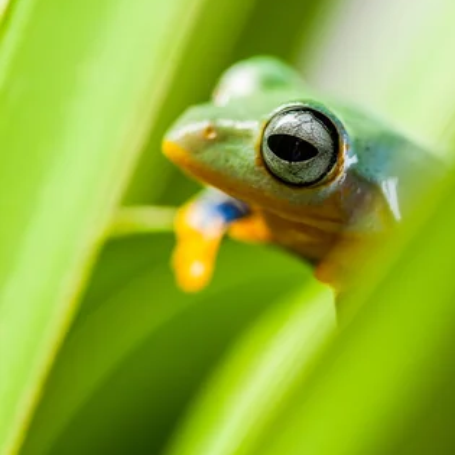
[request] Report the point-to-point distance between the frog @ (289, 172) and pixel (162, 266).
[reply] approximately 1.4cm
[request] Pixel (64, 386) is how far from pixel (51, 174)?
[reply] approximately 1.9cm
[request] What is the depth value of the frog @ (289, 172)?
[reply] approximately 10.6cm
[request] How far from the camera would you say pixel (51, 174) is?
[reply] approximately 8.6cm
